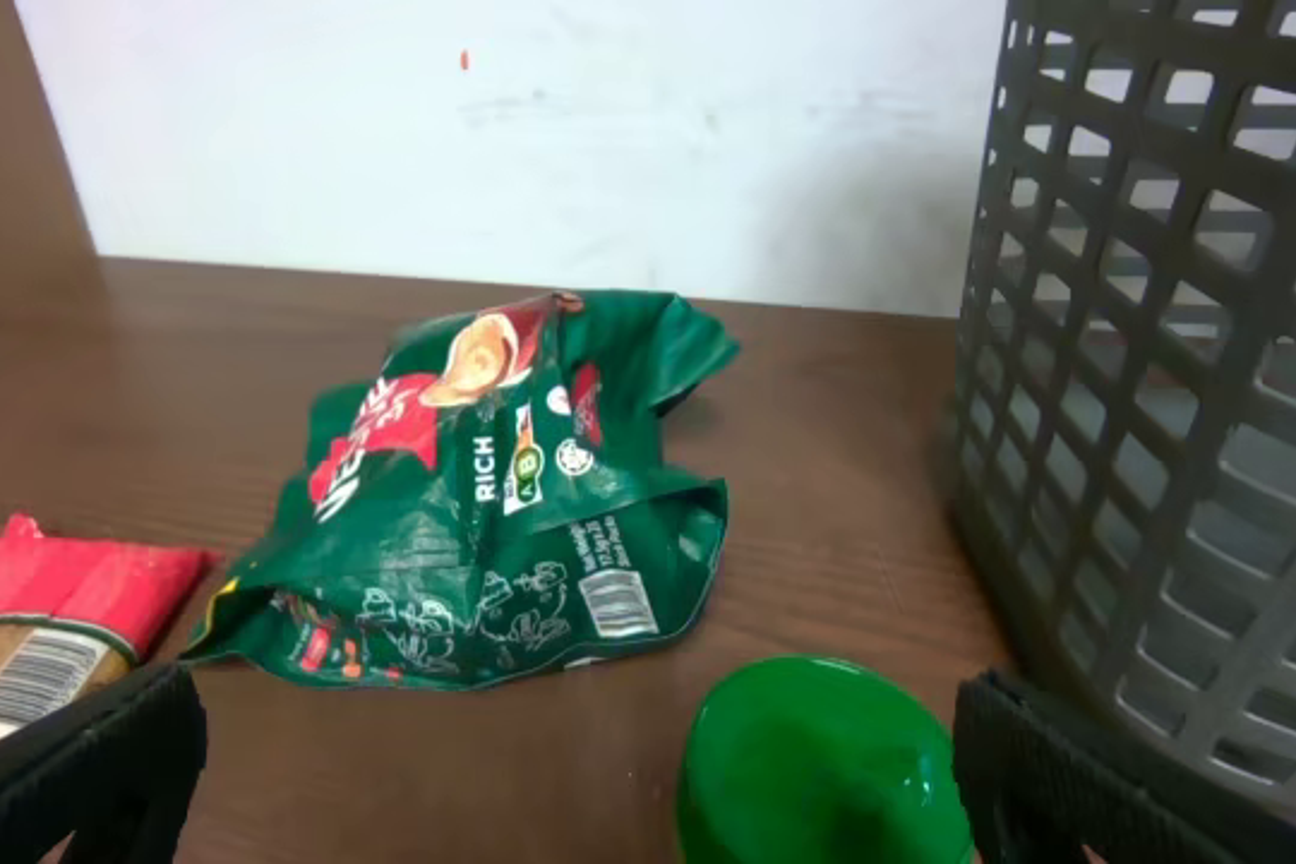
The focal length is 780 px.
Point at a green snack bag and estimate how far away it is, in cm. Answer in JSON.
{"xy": [488, 550], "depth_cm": 27.3}
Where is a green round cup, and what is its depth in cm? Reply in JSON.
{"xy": [819, 783], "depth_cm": 18.0}
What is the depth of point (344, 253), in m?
0.655
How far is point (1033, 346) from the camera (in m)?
0.283
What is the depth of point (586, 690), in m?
0.301
